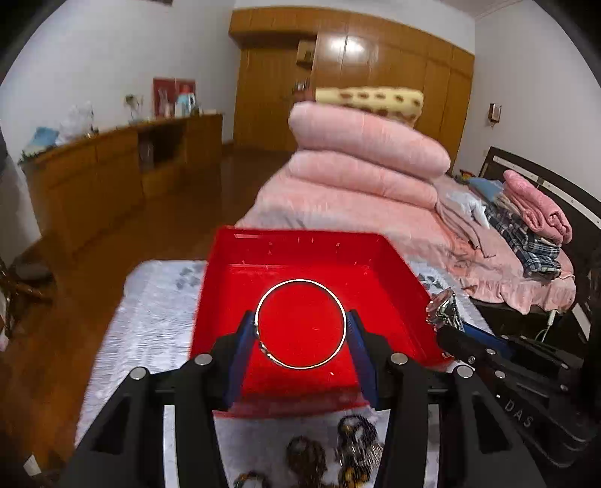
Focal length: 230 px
Q: Quick one: depth of point [228, 114]? Answer in a sentence.
A: The distance between the camera and point [228, 114] comes out to 3.04m.
Q: What's the depth to point [191, 101]? Answer in a sentence.
A: Looking through the camera, point [191, 101] is about 1.62m away.
Q: Say how much deeper point [261, 151] sits than point [311, 66]. Answer in a sentence.
A: Depth-wise, point [261, 151] exceeds point [311, 66] by 0.81m.
Q: Distance from camera: which is greater, point [439, 338] or point [358, 92]? Answer in a sentence.
A: Of point [439, 338] and point [358, 92], the more remote from the camera is point [358, 92].
Q: Point [492, 184] — depth? Answer in a sentence.
A: The depth of point [492, 184] is 1.41m.
Q: Any idea how far point [311, 66] is from point [358, 92]? Answer in a sentence.
A: A straight line from point [311, 66] to point [358, 92] would be 2.78m long.
